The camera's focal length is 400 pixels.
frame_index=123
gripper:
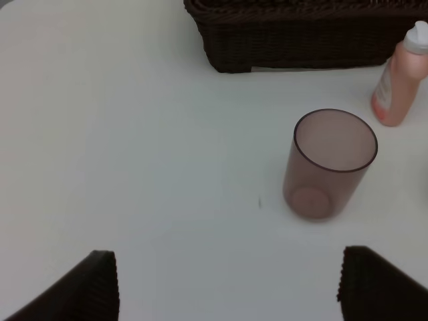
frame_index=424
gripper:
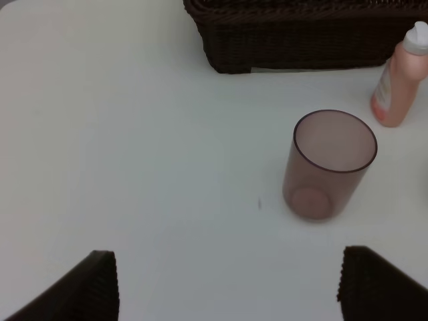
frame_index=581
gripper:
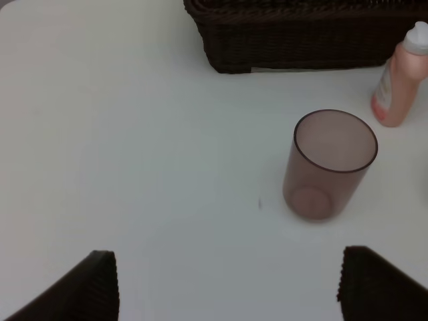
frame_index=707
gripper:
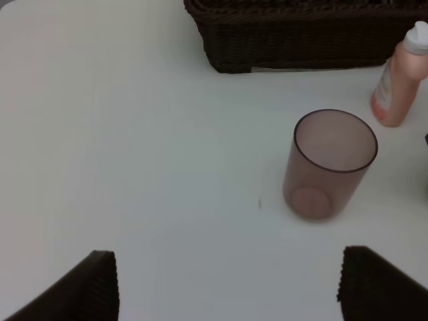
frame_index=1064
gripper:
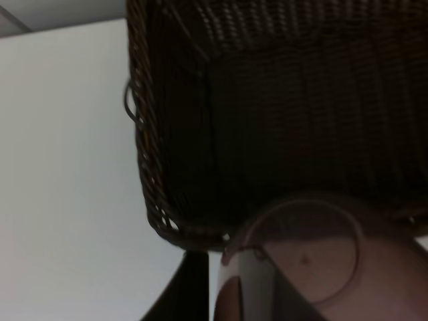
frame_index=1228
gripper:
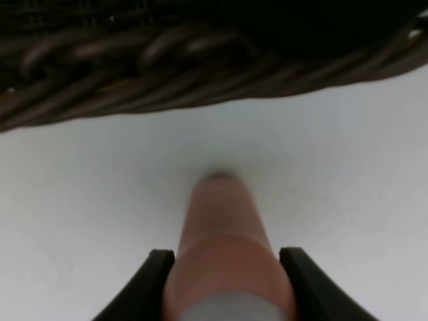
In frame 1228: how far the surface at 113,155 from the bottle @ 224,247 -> About 90 millimetres, straight-line.
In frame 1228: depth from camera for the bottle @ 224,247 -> Somewhere near 99 millimetres.
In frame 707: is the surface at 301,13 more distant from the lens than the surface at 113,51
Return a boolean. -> False
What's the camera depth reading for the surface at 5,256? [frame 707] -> The camera is 379 millimetres from the surface at 5,256.
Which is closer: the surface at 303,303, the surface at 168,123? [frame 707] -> The closer one is the surface at 303,303.
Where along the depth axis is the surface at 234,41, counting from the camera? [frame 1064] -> Depth: 346 millimetres.
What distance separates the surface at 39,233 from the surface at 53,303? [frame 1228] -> My estimate is 32 millimetres.
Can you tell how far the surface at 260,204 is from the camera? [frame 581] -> About 415 millimetres from the camera.
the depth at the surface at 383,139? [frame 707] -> About 468 millimetres.
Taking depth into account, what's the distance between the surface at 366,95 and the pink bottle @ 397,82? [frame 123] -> About 75 millimetres, straight-line.
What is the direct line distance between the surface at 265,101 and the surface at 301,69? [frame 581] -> 77 millimetres or so.
